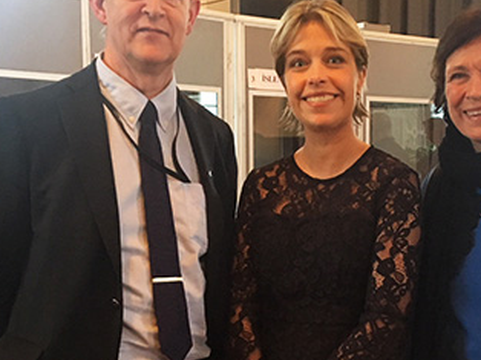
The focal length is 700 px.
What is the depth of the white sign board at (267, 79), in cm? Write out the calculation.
Edge pixels: (247, 82), (281, 83)
Actual size ≈ 16.6 cm
Apparent size = sqrt((281 - 247)^2 + (83 - 82)^2) = 34 px
Depth = focal length * actual size / apparent size = 700 * 16.6 / 34 = 341.8 cm
